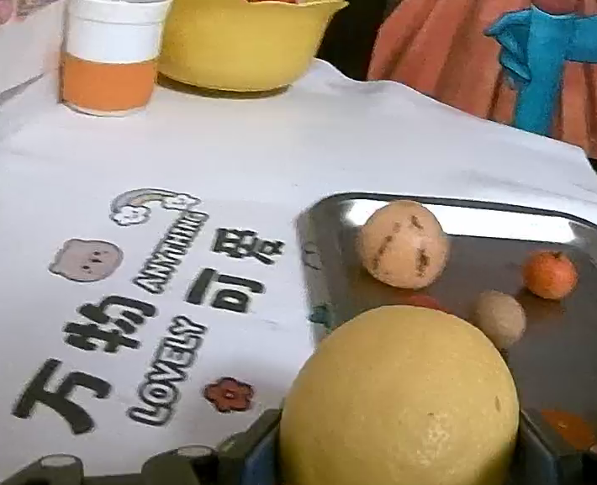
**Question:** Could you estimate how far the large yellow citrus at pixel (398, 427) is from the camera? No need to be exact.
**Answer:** 11 centimetres.

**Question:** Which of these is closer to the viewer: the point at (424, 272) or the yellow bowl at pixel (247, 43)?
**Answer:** The point at (424, 272).

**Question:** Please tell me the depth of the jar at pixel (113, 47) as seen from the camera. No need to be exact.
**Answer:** 44 centimetres.

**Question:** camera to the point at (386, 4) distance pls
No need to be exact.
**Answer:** 87 centimetres.

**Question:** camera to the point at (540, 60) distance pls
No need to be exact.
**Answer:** 88 centimetres.

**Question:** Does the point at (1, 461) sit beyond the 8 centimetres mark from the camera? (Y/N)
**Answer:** Y.

